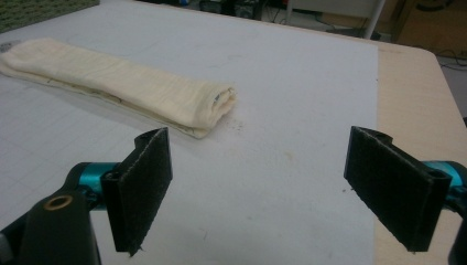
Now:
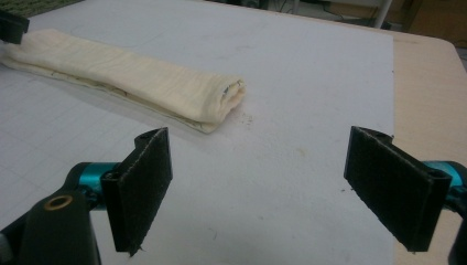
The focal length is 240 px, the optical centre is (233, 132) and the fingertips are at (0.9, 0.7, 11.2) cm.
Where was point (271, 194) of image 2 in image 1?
[259, 196]
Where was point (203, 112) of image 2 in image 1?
[195, 118]
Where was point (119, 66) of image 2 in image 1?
[114, 74]
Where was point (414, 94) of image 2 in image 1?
[397, 101]
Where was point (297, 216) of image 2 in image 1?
[284, 217]
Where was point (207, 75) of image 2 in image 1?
[199, 83]
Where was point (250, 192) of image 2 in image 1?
[239, 194]
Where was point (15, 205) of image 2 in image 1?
[11, 208]
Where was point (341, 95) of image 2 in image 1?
[328, 102]
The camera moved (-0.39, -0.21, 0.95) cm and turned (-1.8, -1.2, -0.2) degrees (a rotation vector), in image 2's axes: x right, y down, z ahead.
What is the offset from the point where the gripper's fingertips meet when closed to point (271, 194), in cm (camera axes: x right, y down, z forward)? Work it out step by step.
Match in image 1: (259, 196)
Lens distortion: small
With the camera's turn undone = (259, 196) rotated by (1.8, 1.2, 0.2) degrees = (264, 188)
Disparity in x = 264 - 271 = -7 px, too small to triangulate
Estimated depth ≈ 17.3 cm
Right of the camera = (x - centre x) * depth / focal length = (271 - 233) * 17.3 / 240 = 2.7 cm
Down from the camera = (y - centre y) * depth / focal length = (194 - 132) * 17.3 / 240 = 4.5 cm
Offset = (right, down, depth) - fingertips = (2.7, 4.5, 17.3) - (0.9, 0.7, 11.2) = (1.8, 3.8, 6.1) cm
Between the fingers? no
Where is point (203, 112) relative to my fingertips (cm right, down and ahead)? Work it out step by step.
Match in image 1: (195, 118)
Lens distortion: small
With the camera's turn undone = (195, 118) rotated by (1.8, 1.2, 0.2) degrees = (200, 110)
Disparity in x = 200 - 203 = -3 px, too small to triangulate
Estimated depth ≈ 21.6 cm
Right of the camera = (x - centre x) * depth / focal length = (203 - 233) * 21.6 / 240 = -2.7 cm
Down from the camera = (y - centre y) * depth / focal length = (112 - 132) * 21.6 / 240 = -1.8 cm
Offset = (right, down, depth) - fingertips = (-2.7, -1.8, 21.6) - (0.9, 0.7, 11.2) = (-3.6, -2.5, 10.4) cm
Between the fingers? no
